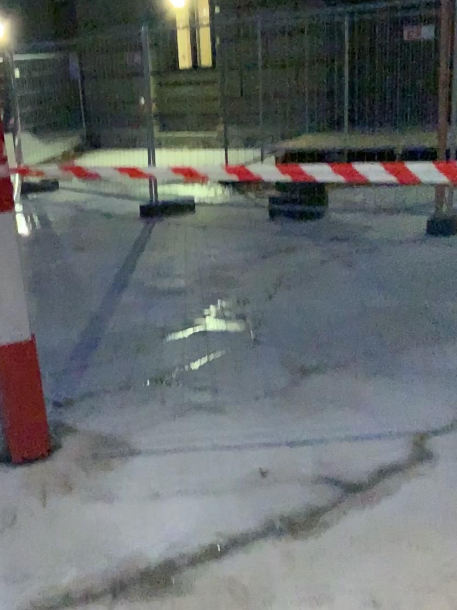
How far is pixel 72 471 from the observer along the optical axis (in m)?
3.45

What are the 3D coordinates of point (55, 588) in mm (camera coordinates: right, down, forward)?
(-527, 861, 2609)

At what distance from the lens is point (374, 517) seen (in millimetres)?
3034

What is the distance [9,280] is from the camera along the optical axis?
3.38 meters

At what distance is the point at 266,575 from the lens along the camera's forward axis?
2683mm

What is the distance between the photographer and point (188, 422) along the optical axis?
3937mm

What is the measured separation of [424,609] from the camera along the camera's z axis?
2.48m

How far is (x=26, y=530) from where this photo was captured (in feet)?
9.78

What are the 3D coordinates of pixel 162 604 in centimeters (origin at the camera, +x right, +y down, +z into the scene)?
(-19, 88, 254)

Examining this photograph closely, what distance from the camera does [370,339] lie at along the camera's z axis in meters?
5.05

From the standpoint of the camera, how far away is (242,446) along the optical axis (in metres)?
3.66
